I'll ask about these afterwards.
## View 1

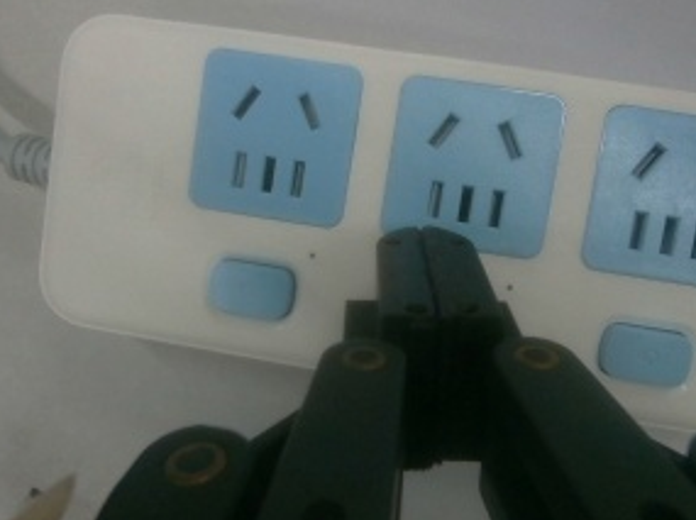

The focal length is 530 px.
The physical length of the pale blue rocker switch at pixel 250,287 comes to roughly 1.8 centimeters.
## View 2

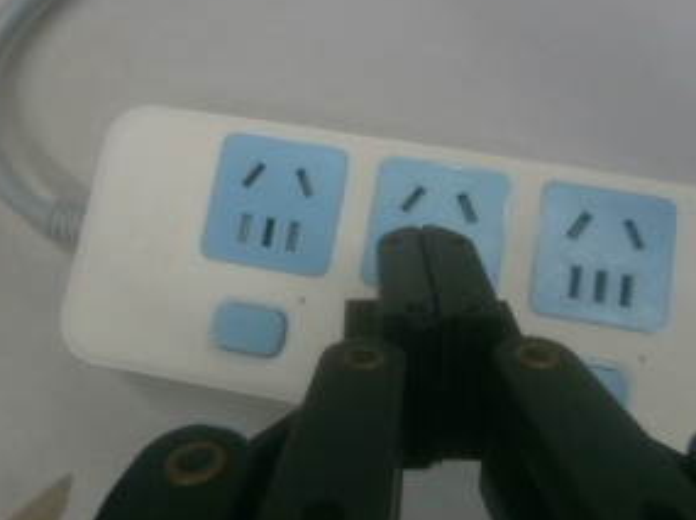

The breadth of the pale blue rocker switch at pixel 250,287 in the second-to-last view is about 1.2 centimeters.
